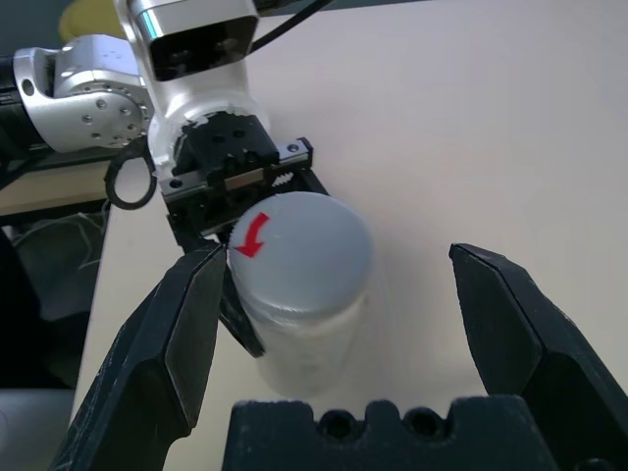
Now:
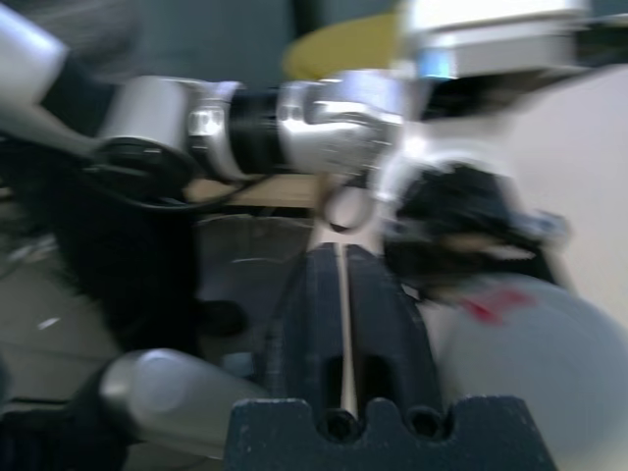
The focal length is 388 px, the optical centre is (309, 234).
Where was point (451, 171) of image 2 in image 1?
[207, 120]
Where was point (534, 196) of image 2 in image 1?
[337, 138]
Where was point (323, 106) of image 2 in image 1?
[64, 76]
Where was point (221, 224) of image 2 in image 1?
[52, 231]
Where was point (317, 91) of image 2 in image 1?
[55, 61]
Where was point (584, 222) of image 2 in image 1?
[379, 153]
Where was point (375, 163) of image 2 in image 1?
[148, 130]
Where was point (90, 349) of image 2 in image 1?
out of view
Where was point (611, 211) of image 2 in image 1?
[399, 139]
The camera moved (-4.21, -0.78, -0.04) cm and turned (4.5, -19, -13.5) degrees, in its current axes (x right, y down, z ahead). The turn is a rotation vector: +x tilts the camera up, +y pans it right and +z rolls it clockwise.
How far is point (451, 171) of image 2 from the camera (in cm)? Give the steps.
In image 1: (207, 120)
Lens distortion: small
Without the rotation = (207, 120) rotated by (-4.5, 19, 13.5) degrees = (362, 149)
Shift in x = 362 - 451 = -89 px
Pixels from centre = 362 - 309 = 53 px
Depth = (focal length * move right - pixels from centre * move ahead) / shift = (388 * (-4.21) - 53 * (-0.04)) / (-89) = (-1633.48 - (-2.12)) / (-89) = -1631.36 / (-89) = 18.3 cm
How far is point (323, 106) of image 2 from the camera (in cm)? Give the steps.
In image 1: (64, 76)
Lens distortion: small
Without the rotation = (64, 76) rotated by (-4.5, 19, 13.5) degrees = (253, 96)
Shift in x = 253 - 323 = -70 px
Pixels from centre = 253 - 309 = -56 px
Depth = (focal length * move right - pixels from centre * move ahead) / shift = (388 * (-4.21) - (-56) * (-0.04)) / (-70) = (-1633.48 - 2.24) / (-70) = -1635.72 / (-70) = 23.4 cm
